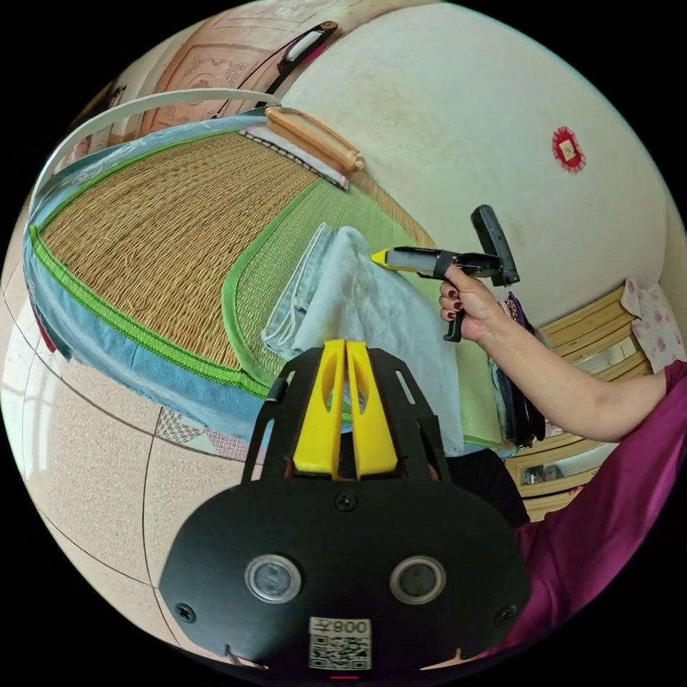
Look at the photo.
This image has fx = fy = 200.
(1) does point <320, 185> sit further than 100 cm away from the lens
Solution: no
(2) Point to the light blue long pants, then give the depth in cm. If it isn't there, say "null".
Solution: <358, 300>, 41.9 cm
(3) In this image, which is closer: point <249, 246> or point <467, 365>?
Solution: Point <249, 246>.
